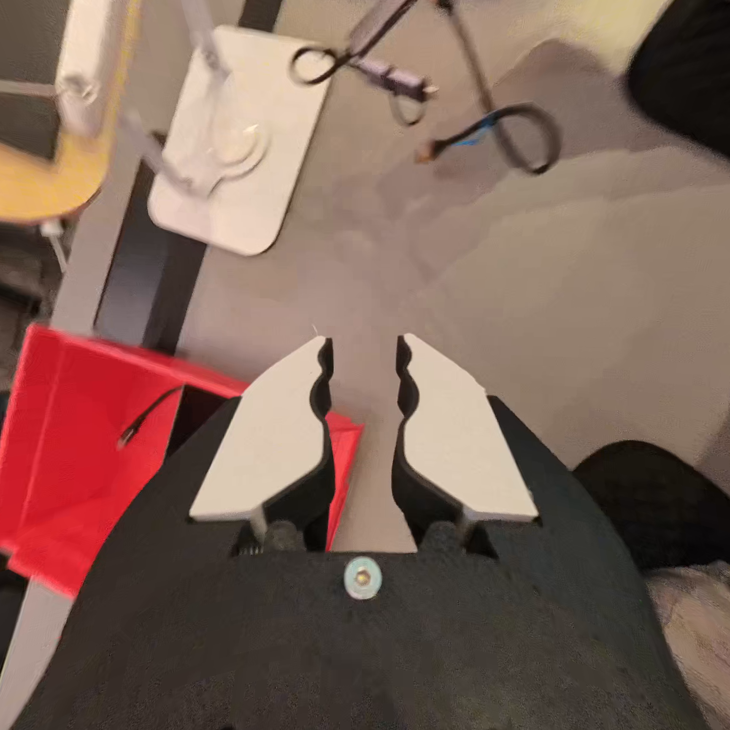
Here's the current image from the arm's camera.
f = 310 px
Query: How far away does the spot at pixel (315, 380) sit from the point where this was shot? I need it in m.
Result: 0.098 m.
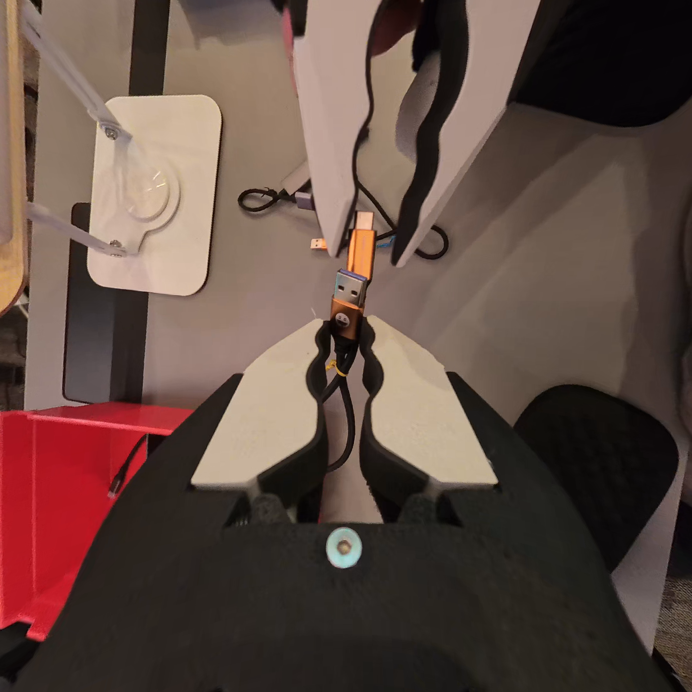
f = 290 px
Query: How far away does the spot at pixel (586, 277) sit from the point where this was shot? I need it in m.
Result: 0.271 m.
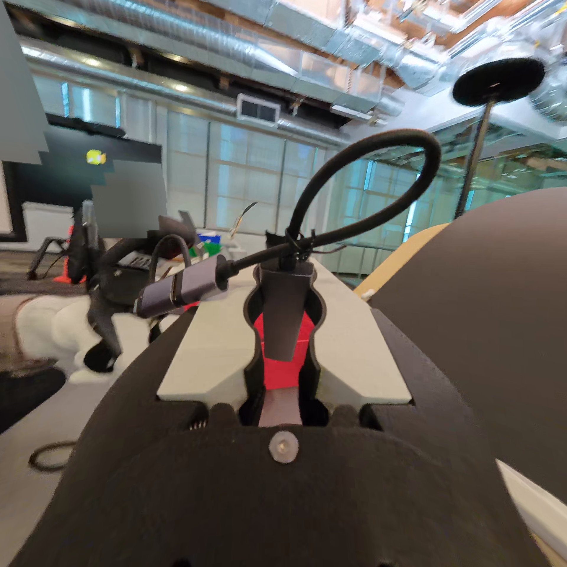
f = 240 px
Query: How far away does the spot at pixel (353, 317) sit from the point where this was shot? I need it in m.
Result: 0.090 m.
